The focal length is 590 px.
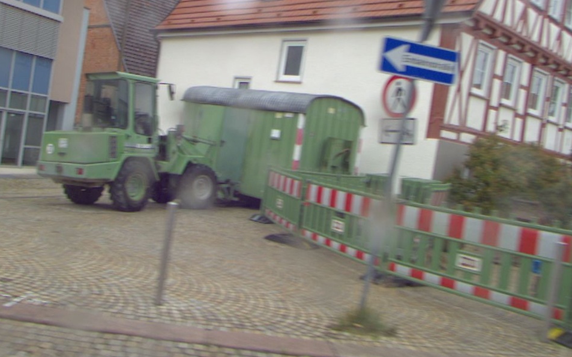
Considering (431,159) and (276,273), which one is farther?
(431,159)

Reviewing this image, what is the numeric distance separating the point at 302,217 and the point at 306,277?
218cm

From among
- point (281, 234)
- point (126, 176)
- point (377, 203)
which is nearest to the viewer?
point (377, 203)

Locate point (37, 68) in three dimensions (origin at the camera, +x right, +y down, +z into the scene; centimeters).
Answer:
(-998, -425, 2275)

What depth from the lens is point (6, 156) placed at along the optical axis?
1025 inches

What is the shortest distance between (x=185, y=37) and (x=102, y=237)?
46.3 feet

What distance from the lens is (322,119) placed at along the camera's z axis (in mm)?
13073

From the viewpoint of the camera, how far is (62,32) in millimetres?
26279

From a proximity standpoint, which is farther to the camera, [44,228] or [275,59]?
[275,59]

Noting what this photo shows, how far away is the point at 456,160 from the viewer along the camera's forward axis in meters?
15.0

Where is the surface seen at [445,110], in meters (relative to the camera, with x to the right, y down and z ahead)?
(3.72, -1.56, 14.48)

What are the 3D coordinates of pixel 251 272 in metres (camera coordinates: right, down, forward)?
(-0.44, 1.10, 7.25)

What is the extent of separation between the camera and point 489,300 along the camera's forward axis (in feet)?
21.7

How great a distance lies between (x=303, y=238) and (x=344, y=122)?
16.1 feet

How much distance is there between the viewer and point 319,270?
796cm

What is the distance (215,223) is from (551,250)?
19.7ft

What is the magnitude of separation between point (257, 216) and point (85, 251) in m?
5.93

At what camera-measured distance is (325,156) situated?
43.3 feet

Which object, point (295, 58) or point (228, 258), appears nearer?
point (228, 258)

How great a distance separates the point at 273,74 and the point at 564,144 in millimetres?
9693

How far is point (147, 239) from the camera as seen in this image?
27.5 ft

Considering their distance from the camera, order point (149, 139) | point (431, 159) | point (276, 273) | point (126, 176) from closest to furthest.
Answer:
point (276, 273), point (126, 176), point (149, 139), point (431, 159)

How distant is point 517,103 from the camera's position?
56.4ft
